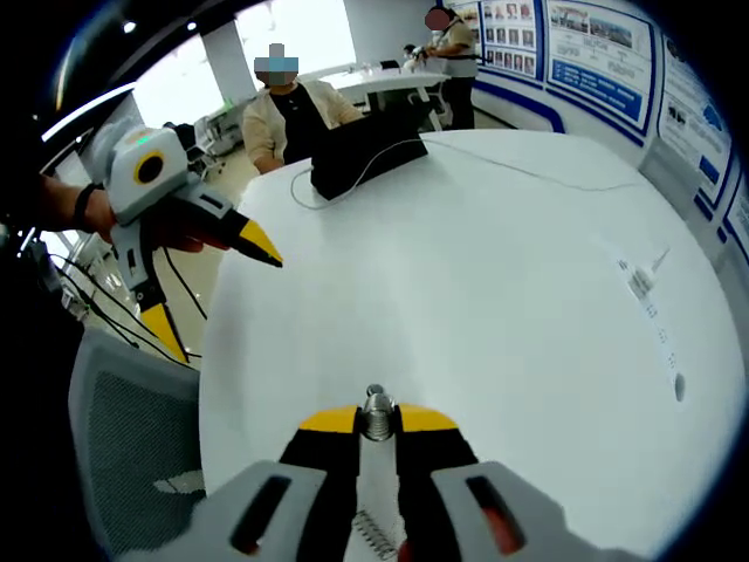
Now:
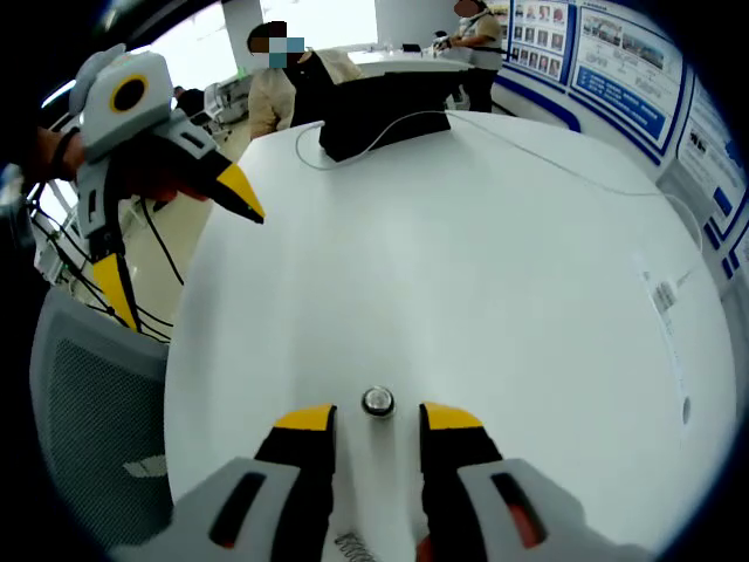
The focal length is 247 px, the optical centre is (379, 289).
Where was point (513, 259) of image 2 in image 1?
[485, 271]
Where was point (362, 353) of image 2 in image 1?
[364, 361]
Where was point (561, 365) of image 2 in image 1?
[534, 356]
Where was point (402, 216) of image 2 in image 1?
[388, 245]
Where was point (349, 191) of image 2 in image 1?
[342, 227]
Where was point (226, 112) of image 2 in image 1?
[217, 145]
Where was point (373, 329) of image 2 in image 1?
[372, 341]
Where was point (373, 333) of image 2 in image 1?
[372, 344]
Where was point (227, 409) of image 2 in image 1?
[259, 417]
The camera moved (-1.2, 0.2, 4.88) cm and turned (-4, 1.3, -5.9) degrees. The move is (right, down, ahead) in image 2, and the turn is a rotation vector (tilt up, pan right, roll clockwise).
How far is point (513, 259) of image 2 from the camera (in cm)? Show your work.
Same point in image 1: (485, 271)
Lens distortion: too large to triangulate
Depth: about 20.9 cm
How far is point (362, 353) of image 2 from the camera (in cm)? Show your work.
Same point in image 1: (364, 361)
Lens distortion: small
Corrected for the turn = (364, 361) rotated by (4, -1.3, 5.9) degrees = (352, 341)
Parallax in y = 341 - 353 = -12 px
Pixels from centre = 341 - 289 = 52 px
Depth = (focal length * move down - pixels from centre * move ahead) / parallax = (247 * 0.2 - 52 * 4.88) / (-12) = (49.4 - 253.76) / (-12) = -204.36 / (-12) = 17.0 cm
